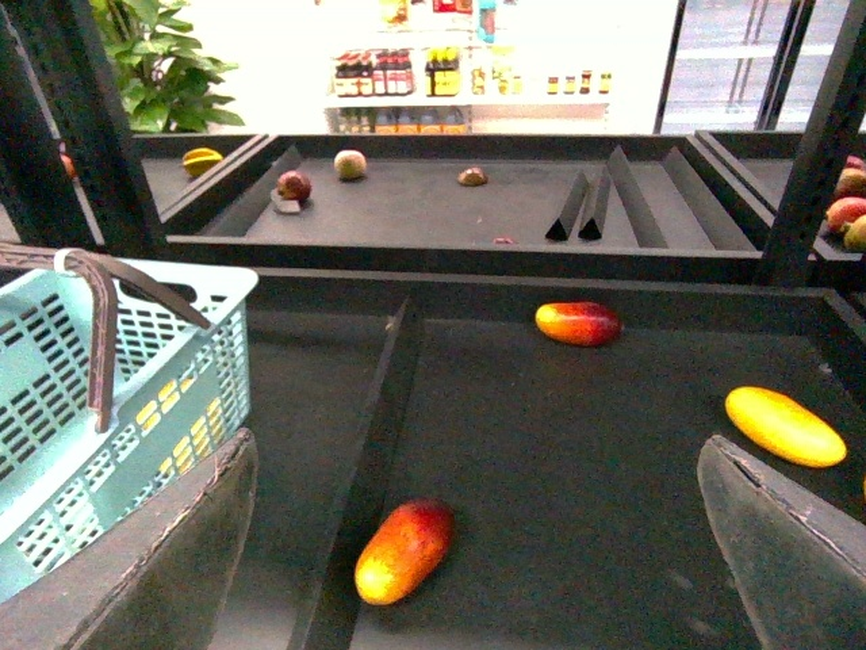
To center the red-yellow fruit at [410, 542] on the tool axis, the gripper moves 0.030 meters to the left and 0.348 meters down.
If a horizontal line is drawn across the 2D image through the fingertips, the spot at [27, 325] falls above it.
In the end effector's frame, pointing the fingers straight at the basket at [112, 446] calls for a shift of 0.269 meters to the left and 0.228 meters down.
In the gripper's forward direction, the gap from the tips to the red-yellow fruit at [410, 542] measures 0.257 meters.
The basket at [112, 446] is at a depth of 0.433 meters.
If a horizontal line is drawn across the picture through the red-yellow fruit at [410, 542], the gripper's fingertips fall above it.
